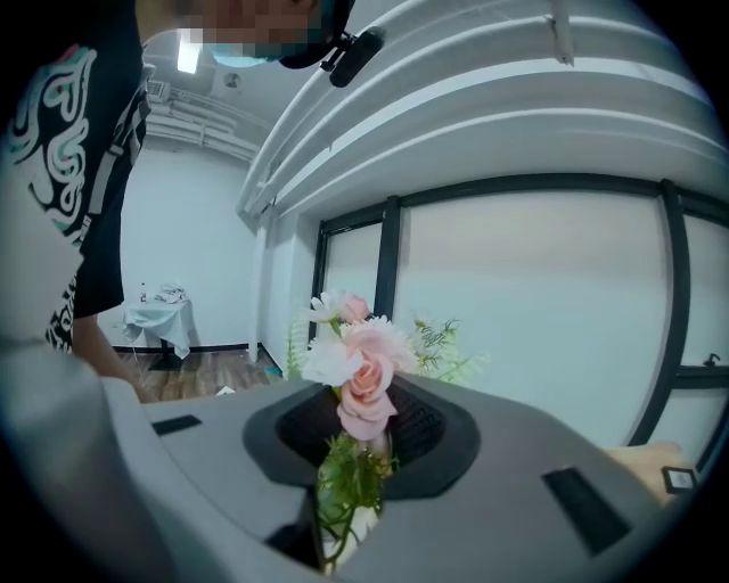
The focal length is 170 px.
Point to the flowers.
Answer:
(363,376)

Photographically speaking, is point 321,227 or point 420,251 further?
point 321,227

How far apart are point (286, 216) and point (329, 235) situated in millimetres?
670

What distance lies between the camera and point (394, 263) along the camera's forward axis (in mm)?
1154

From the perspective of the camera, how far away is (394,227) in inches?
44.69

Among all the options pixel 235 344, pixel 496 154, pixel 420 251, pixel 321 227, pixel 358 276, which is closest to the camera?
pixel 496 154

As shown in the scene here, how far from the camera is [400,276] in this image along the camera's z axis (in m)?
1.181

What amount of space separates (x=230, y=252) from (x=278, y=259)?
0.838 meters

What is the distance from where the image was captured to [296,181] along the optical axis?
142.4 centimetres

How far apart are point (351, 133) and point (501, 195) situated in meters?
0.973

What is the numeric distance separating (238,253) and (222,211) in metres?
0.637

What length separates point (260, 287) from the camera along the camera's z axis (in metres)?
1.967

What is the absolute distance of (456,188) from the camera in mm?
884

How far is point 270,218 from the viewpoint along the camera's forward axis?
6.534ft

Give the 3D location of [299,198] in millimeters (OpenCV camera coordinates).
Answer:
(-714, -973, 1695)

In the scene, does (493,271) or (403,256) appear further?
(403,256)

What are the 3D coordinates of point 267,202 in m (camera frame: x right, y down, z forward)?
(-1.105, -0.972, 1.689)

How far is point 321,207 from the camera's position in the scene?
4.771 feet
